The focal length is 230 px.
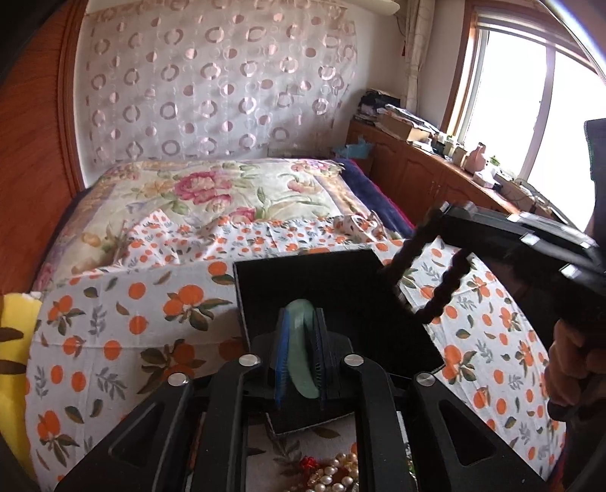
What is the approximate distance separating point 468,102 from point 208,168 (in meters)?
2.025

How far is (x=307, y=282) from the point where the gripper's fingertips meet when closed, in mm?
77

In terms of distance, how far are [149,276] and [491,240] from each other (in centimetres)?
28.6

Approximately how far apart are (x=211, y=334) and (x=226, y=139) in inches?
75.69

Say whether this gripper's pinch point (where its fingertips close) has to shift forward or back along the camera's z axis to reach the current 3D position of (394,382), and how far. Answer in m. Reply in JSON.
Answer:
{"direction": "back", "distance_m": 0.057}

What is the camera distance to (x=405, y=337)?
0.171 m

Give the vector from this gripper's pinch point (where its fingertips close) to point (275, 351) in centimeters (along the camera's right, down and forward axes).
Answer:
(-1.0, 0.2, -4.4)

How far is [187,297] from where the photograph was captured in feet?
0.679

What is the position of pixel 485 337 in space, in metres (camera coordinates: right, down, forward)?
(0.236, 0.103, 0.219)

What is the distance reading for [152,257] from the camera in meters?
0.482

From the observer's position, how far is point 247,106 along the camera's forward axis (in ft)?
5.109

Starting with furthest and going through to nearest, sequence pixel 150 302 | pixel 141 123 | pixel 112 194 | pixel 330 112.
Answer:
pixel 330 112
pixel 141 123
pixel 112 194
pixel 150 302

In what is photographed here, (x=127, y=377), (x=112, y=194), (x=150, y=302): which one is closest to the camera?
(x=127, y=377)

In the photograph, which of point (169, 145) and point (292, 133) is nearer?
point (169, 145)

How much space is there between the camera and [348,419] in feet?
0.485

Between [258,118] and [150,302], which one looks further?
[258,118]

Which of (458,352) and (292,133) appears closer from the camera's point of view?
(458,352)

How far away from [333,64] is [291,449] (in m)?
2.241

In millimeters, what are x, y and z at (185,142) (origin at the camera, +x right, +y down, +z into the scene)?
(-956, -943, 1564)

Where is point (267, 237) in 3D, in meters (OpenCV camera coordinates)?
(-0.110, -0.062, 0.726)

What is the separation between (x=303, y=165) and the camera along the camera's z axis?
4.005ft

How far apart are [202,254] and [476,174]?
57.59 inches

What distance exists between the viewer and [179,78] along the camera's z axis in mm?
1177

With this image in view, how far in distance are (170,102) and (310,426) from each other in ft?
6.644

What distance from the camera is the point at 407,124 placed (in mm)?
1361

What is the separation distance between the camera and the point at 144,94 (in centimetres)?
113.5

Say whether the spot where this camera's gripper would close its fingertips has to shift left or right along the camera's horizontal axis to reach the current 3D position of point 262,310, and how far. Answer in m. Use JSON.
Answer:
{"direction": "left", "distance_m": 0.035}
